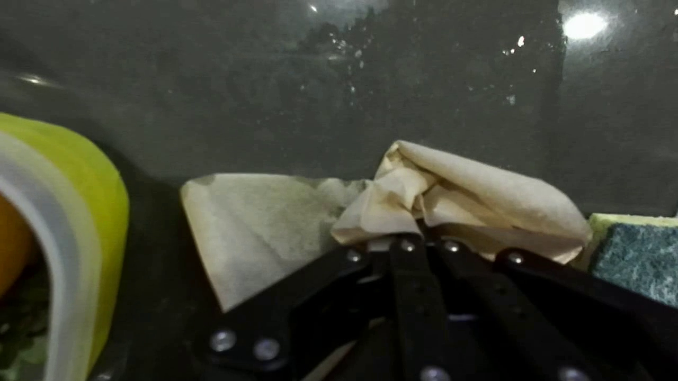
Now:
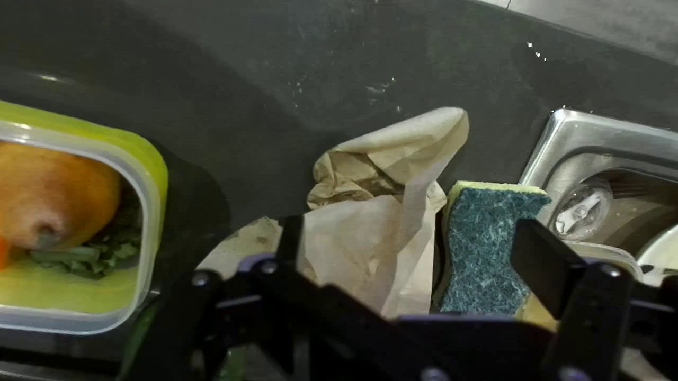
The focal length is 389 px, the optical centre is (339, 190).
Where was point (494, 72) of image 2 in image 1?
[653, 43]
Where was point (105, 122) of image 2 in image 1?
[15, 111]
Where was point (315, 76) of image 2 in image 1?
[387, 40]
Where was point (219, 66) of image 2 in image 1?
[228, 16]
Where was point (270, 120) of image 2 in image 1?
[311, 114]
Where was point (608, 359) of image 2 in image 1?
on the gripper
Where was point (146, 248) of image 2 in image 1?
[61, 365]
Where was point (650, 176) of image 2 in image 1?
out of view
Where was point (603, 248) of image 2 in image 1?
out of view
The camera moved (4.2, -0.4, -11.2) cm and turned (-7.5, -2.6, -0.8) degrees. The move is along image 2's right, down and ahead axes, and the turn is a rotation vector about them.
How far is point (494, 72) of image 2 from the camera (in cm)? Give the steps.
In image 1: (653, 43)
Lens distortion: small
With the camera's turn undone = (653, 43) rotated by (7.5, 2.6, 0.8) degrees = (707, -21)
Shift in x = 707 - 494 = 213 px
Pixels from centre = 707 - 339 = 368 px
Depth = (focal length * move right - pixels from centre * move ahead) / shift = (389 * 4.2 - 368 * (-11.2)) / 213 = (1633.8 - (-4121.6)) / 213 = 5755.4 / 213 = 27.0 cm
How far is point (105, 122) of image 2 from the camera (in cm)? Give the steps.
In image 1: (15, 111)
Lens distortion: small
With the camera's turn undone = (15, 111) rotated by (7.5, 2.6, 0.8) degrees = (34, 56)
Shift in x = 34 - 105 = -71 px
Pixels from centre = 34 - 339 = -305 px
Depth = (focal length * move right - pixels from centre * move ahead) / shift = (389 * 4.2 - (-305) * (-11.2)) / (-71) = (1633.8 - 3416) / (-71) = -1782.2 / (-71) = 25.1 cm
